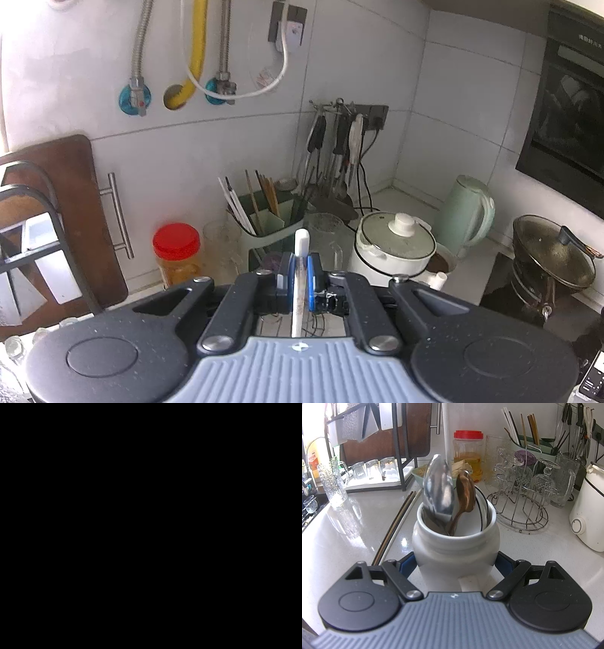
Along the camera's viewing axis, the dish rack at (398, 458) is 0.338 m out.
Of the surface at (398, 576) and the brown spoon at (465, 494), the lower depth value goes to the surface at (398, 576).
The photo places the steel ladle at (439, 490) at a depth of 0.090 m.
